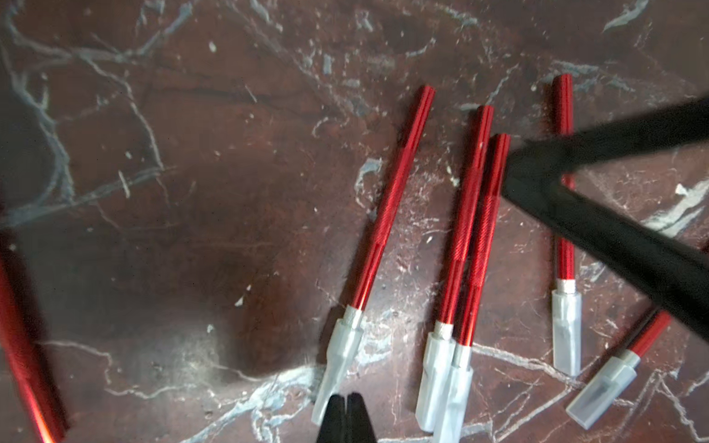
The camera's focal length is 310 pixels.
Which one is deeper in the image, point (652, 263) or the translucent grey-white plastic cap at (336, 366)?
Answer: translucent grey-white plastic cap at (336, 366)
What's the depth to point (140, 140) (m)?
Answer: 0.112
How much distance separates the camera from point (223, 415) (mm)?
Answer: 125
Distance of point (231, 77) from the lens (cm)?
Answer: 11.9
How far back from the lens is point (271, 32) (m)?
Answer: 0.122
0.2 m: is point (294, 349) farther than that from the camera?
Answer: no
